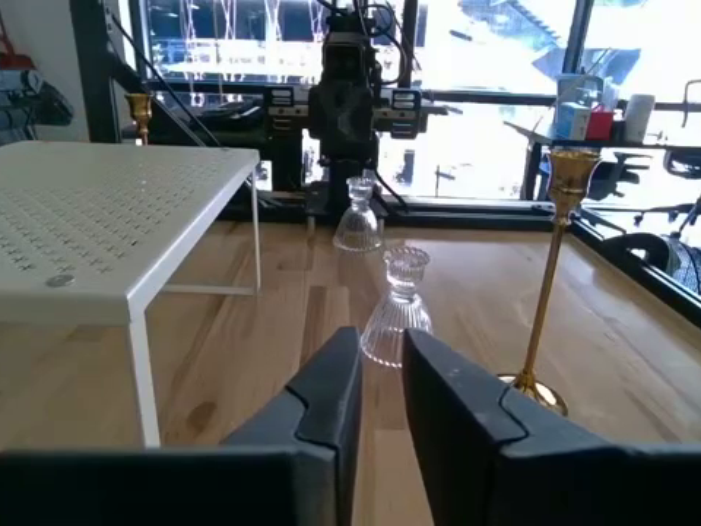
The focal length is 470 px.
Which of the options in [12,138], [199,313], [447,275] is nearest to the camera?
[199,313]

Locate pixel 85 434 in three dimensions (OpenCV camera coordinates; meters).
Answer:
(-0.187, 0.121, 0.327)

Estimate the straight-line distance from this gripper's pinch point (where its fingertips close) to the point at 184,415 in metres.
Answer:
0.28

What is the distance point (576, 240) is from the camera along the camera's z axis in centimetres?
73.7

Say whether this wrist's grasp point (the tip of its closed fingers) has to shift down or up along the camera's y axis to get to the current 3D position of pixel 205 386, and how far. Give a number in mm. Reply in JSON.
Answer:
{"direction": "down", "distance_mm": 80}

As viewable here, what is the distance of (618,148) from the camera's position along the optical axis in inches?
93.75

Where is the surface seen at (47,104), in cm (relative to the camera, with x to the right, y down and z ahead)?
(-59.6, -31.1, 91.2)

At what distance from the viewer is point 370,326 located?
45.9 centimetres

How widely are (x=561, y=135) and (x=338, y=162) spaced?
7.023ft

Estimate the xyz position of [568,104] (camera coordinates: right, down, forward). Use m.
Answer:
(1.110, -0.806, 2.408)

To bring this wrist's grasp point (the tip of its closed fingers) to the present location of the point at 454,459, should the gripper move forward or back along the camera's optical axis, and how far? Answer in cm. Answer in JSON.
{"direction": "back", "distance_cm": 3.6}

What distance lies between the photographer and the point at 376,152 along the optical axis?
2.300 feet

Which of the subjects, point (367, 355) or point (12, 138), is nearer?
point (367, 355)

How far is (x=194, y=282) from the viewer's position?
543 mm

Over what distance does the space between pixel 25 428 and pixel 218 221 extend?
1.491 feet

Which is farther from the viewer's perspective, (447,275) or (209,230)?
(209,230)

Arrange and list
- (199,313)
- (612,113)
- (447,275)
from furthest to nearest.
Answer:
(612,113), (447,275), (199,313)

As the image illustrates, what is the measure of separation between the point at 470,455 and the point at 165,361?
38.3 cm

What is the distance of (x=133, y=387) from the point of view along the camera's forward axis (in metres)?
0.20

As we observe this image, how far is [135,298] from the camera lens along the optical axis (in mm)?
183

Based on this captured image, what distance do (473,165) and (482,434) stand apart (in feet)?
11.27

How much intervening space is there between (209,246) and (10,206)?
374 millimetres

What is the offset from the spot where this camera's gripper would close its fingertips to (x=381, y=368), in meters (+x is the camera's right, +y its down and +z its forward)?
(0.018, 0.072, 0.297)

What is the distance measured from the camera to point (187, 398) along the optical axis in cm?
36.1

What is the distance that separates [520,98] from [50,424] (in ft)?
10.84

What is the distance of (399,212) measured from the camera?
0.77 metres

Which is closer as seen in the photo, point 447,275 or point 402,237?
point 447,275
